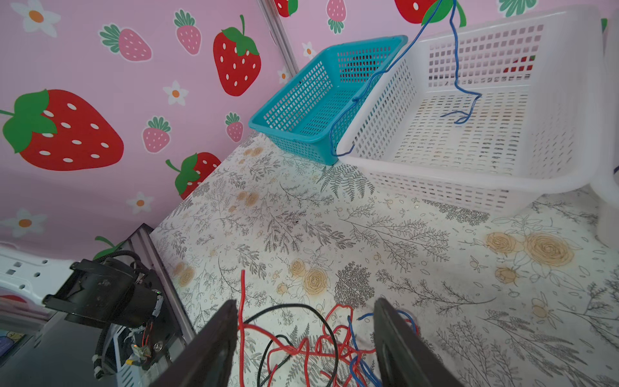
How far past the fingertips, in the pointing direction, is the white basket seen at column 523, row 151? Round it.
around 24 cm
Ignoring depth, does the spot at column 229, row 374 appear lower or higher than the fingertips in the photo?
lower
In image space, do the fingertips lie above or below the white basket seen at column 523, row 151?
below
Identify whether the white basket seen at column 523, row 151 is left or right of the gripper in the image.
right
